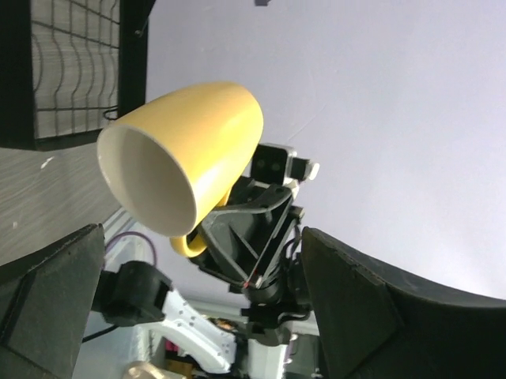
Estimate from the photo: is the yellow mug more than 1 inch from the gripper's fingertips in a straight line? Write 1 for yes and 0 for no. 1
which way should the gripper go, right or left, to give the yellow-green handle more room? right
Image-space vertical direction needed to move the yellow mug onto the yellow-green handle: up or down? down
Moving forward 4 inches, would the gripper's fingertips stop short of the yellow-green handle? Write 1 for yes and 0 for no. 0
